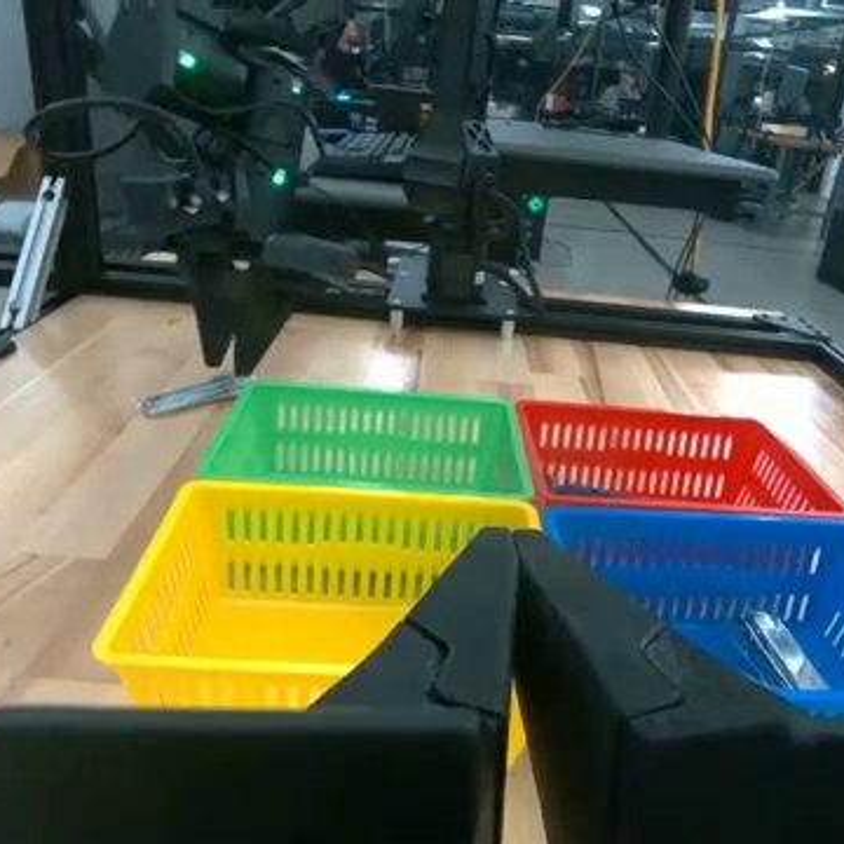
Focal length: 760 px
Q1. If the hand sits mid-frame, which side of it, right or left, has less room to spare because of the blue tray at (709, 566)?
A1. Right.

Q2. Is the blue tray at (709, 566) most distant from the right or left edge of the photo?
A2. Left.

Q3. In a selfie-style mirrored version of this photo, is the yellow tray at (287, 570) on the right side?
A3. Yes.

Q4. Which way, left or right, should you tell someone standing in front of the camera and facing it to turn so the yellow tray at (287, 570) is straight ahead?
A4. Right.

